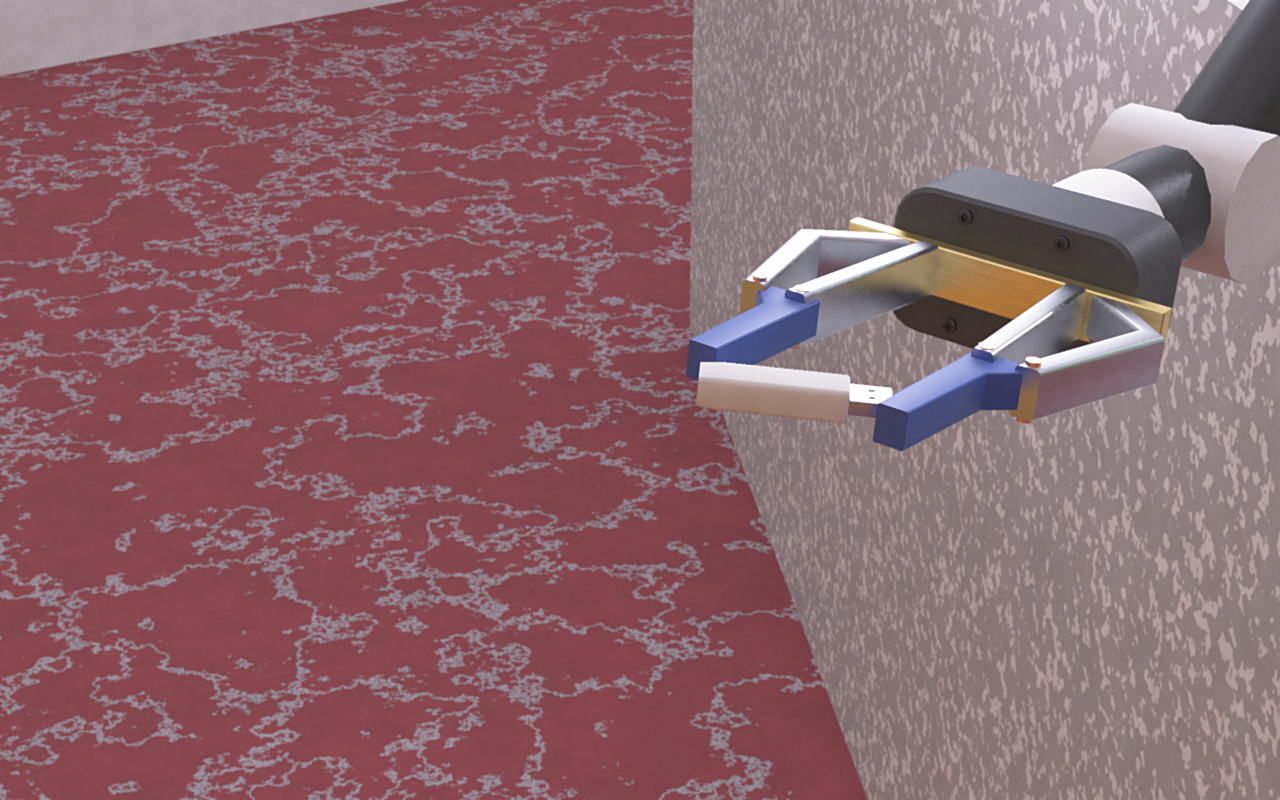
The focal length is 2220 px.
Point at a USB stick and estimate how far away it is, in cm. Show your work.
Pixel: (785, 392)
Edge pixels: (698, 383), (878, 402)
Apparent size = sqrt((878 - 698)**2 + (402 - 383)**2) = 181 px
Actual size ~ 4.9 cm
Distance = focal length * actual size / apparent size = 2220 * 4.9 / 181 = 60.1 cm
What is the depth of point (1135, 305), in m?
0.678
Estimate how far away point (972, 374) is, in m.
0.620
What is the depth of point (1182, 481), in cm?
112.8
